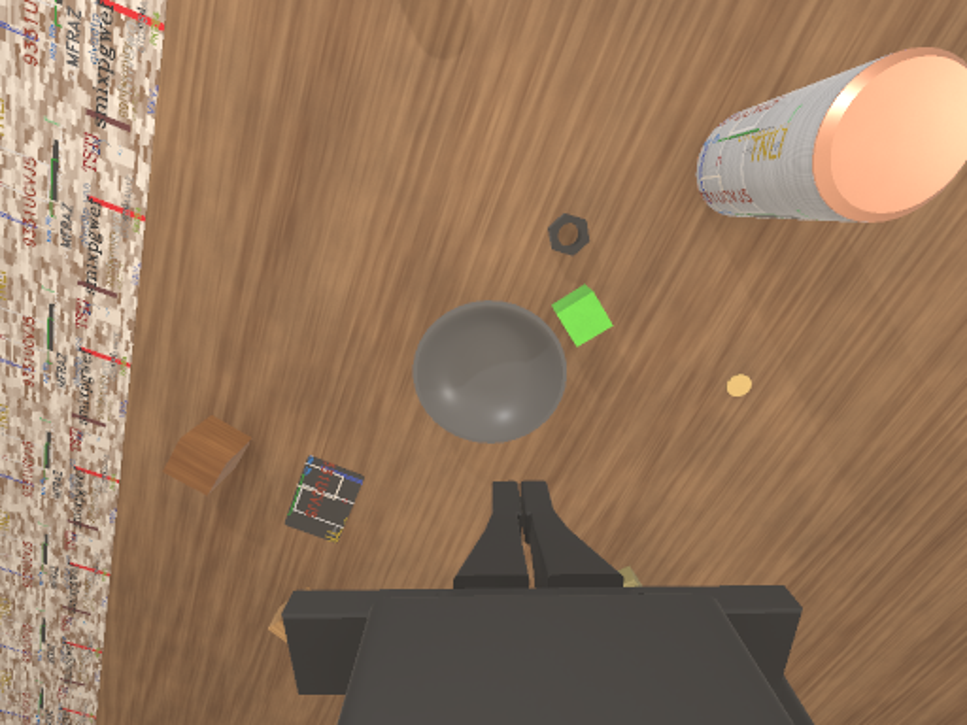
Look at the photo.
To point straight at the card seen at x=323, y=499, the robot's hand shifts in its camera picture down.
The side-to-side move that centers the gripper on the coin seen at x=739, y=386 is 19.8 cm to the right.
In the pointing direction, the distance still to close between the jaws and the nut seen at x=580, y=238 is 20.3 cm.
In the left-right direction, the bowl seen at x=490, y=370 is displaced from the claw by 0.4 cm to the left.
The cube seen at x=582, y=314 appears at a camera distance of 29.8 cm.
